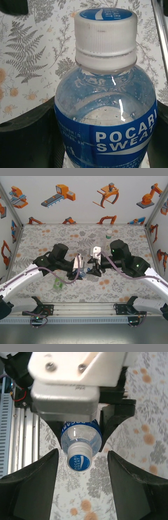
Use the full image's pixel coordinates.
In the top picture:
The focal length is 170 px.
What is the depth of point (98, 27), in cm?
6.7
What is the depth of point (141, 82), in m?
0.090
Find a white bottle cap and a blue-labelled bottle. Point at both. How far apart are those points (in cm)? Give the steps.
White bottle cap: pixel (105, 33), depth ≈ 6.7 cm
Blue-labelled bottle: pixel (105, 132), depth ≈ 7.6 cm
Difference in the image plane ≈ 4.3 cm
Depth difference = 7.6 - 6.7 = 0.9 cm
Distance = √(difference in the image plane² + depth difference²) = √(4.3² + 0.9²) = 4.4 cm
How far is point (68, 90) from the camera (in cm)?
8.8
